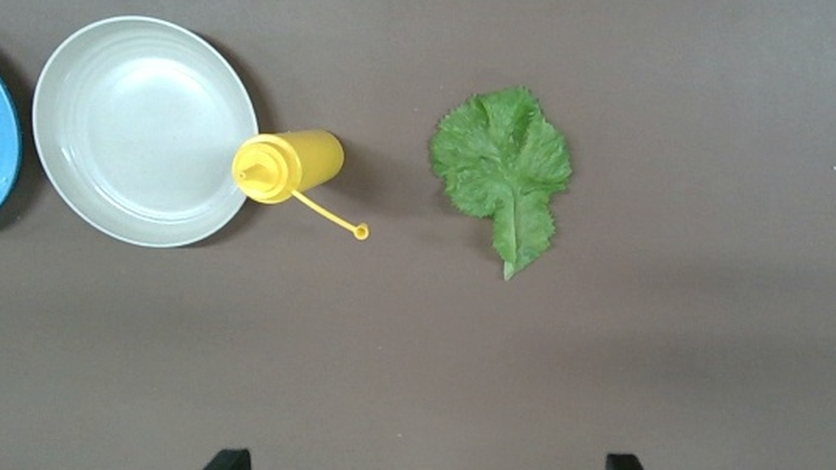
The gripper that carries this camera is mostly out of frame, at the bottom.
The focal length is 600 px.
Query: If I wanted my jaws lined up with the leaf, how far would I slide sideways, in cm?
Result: Something like 3.6 cm right.
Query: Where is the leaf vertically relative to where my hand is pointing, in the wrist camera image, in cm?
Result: 9.7 cm up in the tool frame.
